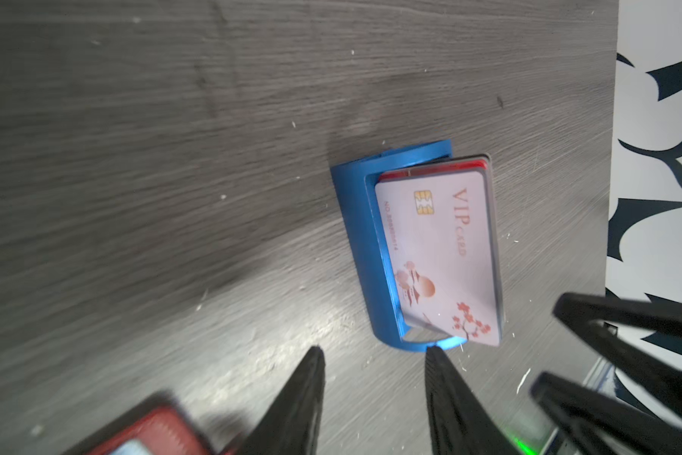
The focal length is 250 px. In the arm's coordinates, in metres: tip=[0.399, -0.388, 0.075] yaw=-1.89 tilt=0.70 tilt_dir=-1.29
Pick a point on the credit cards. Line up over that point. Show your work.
Credit cards: at (437, 252)
Spot straight below the gripper: (311, 313)
Offset right in the image ≈ 0.050 m
Offset up in the image ≈ 0.032 m
Image right, in the arm's axes = (cos(yaw), sin(yaw)) = (cos(-1.89), sin(-1.89)) = (-0.314, -0.949)
Image up, in the arm's axes = (-sin(yaw), cos(yaw)) = (0.949, -0.314)
Move = offset right · image right + offset up · image up = 0.050 · (-0.314, -0.949) + 0.032 · (0.949, -0.314) = (0.015, -0.057) m
Target = tip + move = (0.399, -0.388) + (0.015, -0.057) = (0.414, -0.445) m
Length of the move = √(0.015² + (-0.057)²) = 0.059 m
Lined up before the move (within 0.02 m)? 0.059 ≥ 0.02, so no
